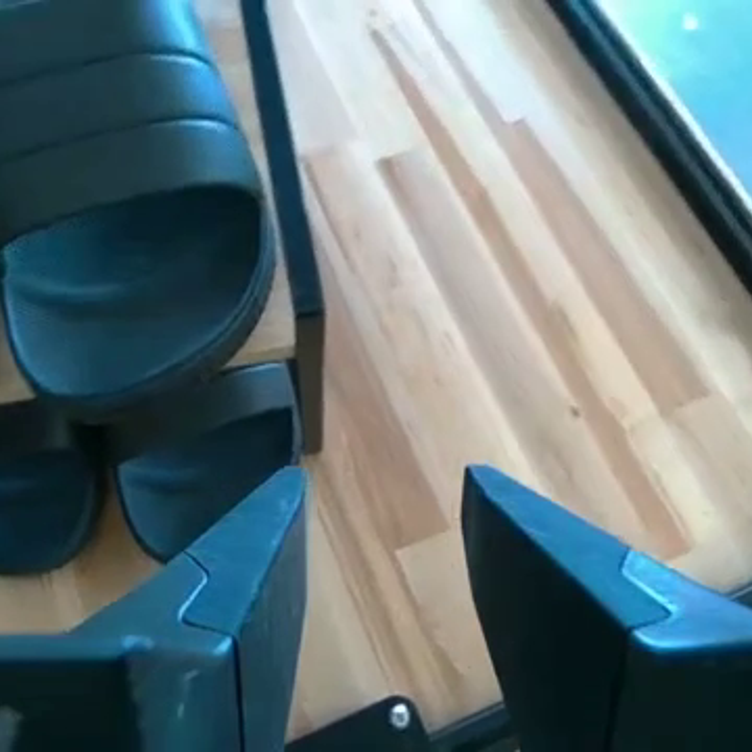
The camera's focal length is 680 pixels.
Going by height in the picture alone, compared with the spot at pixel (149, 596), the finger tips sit higher.
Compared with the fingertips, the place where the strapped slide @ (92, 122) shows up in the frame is higher.
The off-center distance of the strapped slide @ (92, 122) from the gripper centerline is 8.6 cm left.
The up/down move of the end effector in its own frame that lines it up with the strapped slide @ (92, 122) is 5.7 cm up.
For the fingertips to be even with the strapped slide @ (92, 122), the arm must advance 13.2 cm.
